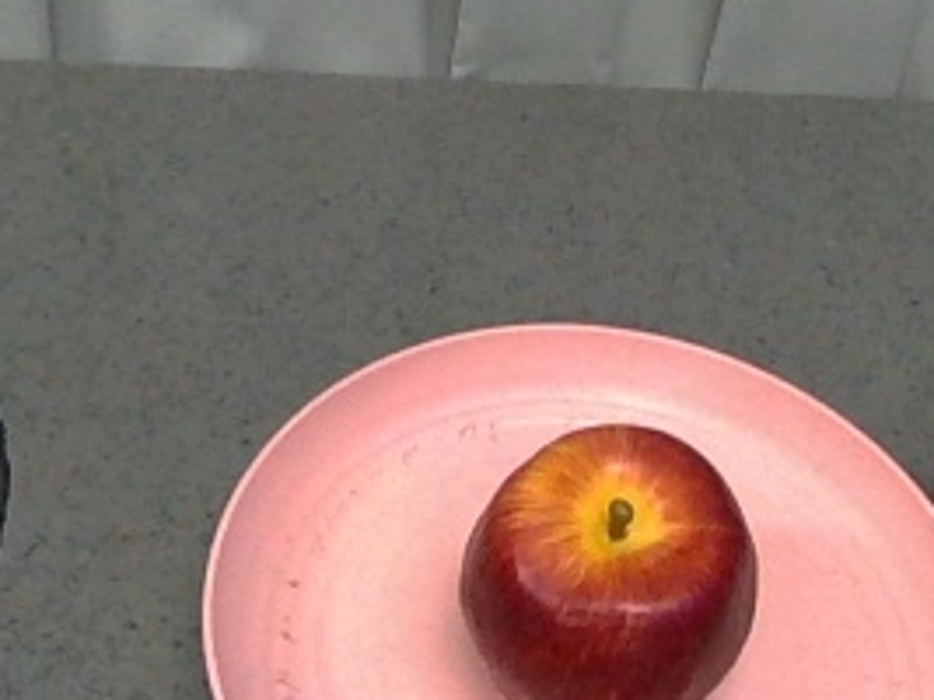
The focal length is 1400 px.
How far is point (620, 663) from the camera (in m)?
0.350
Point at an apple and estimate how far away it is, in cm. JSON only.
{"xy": [610, 551], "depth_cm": 36.3}
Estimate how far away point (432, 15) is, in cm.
69.4
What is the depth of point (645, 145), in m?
0.664
